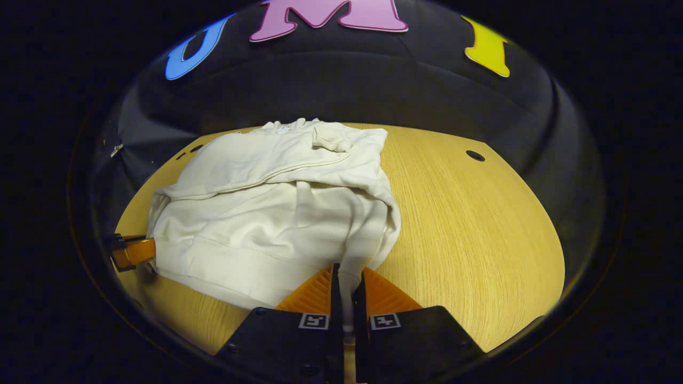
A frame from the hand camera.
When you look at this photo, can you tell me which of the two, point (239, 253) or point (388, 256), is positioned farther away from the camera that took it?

Comparing point (239, 253) with point (388, 256), the object at greater depth is point (388, 256).

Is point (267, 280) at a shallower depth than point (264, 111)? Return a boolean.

true

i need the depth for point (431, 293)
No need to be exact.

Point (431, 293) lies at roughly 12 cm from the camera.

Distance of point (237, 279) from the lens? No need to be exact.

Seen from the camera, point (237, 279) lies at a depth of 11 cm.

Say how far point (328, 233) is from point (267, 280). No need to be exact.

The 3D distance between point (328, 233) and point (267, 280) comes to 8 cm.

